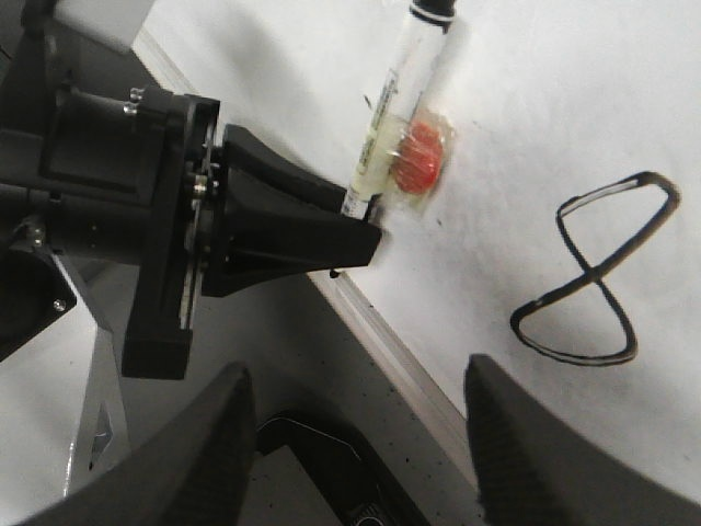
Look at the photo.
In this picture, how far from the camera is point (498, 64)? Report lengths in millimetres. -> roughly 198 millimetres
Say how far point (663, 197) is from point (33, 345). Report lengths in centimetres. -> roughly 43.4 centimetres
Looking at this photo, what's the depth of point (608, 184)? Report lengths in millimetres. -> roughly 179 millimetres
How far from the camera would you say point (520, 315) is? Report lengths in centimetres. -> roughly 21.3 centimetres
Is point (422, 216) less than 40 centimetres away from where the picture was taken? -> yes
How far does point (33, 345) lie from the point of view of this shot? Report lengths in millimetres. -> roughly 418 millimetres
